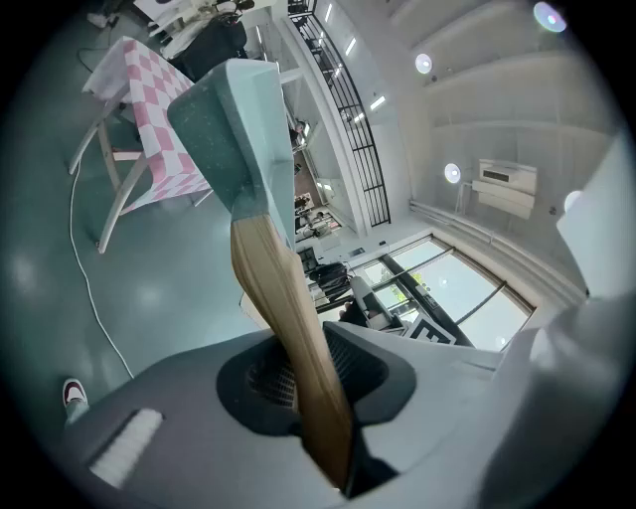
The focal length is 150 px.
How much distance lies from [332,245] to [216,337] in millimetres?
4445

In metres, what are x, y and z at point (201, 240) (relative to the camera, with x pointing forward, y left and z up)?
(1.245, 1.087, 0.118)

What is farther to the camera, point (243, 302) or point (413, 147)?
point (413, 147)

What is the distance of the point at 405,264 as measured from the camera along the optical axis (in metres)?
3.780

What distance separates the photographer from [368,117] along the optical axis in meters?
3.482

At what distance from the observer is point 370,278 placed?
3882mm

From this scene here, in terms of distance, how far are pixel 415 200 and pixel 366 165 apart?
237.7 centimetres

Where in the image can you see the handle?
(283, 307)

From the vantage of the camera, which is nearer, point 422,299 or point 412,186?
point 422,299

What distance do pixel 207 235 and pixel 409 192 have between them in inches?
234.05

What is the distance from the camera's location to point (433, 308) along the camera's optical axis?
2.415 meters

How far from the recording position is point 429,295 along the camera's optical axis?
2614 millimetres

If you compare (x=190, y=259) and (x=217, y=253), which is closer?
(x=190, y=259)

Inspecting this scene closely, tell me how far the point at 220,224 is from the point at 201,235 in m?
0.441

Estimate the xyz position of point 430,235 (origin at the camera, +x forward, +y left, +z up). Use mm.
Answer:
(4048, -3711, 549)

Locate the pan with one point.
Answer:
(238, 128)

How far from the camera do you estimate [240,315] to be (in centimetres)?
144.5

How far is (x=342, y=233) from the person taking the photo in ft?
18.715

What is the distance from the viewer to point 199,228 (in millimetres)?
1257
